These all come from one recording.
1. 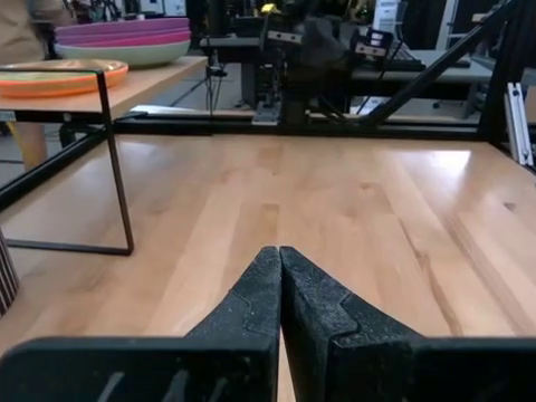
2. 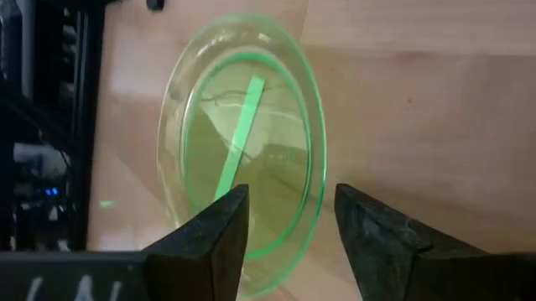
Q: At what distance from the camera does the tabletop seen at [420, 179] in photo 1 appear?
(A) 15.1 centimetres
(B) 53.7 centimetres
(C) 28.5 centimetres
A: B
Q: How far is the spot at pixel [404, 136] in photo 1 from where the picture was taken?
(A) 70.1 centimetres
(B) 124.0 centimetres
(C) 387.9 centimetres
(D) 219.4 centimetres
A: A
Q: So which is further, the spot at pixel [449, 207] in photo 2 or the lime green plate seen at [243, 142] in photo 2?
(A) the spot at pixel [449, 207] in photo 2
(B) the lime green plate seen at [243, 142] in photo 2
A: B
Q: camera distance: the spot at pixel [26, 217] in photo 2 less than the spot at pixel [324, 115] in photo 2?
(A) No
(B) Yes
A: A
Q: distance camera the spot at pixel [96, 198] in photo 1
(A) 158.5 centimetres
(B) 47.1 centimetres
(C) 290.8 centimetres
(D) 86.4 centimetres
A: B
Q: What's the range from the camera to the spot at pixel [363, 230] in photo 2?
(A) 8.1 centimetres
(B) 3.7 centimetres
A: A
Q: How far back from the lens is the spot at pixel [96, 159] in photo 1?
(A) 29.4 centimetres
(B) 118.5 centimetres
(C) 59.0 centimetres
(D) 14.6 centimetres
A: C
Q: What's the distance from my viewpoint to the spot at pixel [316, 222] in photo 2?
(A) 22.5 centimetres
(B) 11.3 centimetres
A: B
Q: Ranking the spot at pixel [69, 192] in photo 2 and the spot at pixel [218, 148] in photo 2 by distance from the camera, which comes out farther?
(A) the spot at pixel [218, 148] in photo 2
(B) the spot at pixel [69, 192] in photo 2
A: B
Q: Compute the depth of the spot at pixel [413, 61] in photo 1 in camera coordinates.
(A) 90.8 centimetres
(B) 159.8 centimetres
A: A
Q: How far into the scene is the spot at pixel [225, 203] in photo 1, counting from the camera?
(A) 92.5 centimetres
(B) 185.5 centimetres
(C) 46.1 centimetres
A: C
